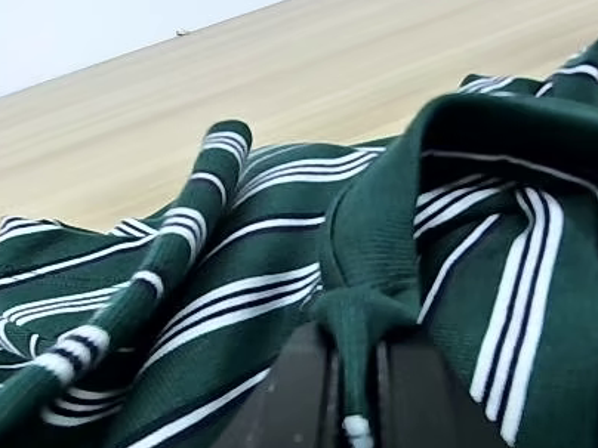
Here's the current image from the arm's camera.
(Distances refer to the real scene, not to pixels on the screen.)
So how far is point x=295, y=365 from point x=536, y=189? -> 0.079 m
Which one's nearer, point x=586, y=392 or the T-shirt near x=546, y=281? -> Point x=586, y=392
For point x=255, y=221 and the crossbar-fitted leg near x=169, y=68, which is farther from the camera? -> I can't find the crossbar-fitted leg in this picture.
